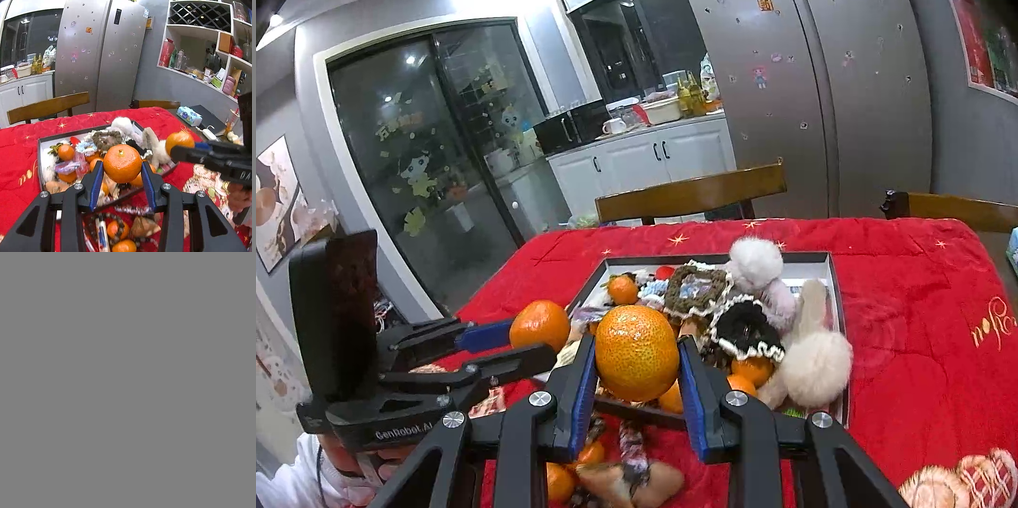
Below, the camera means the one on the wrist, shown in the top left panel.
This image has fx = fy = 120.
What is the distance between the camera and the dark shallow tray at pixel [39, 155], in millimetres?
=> 217 mm
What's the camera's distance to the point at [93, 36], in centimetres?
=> 83.4 cm
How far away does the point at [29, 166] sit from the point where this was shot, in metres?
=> 0.208 m
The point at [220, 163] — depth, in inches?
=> 3.4 in
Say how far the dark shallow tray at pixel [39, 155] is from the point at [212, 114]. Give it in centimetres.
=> 96.6 cm
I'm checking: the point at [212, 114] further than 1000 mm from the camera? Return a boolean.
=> false
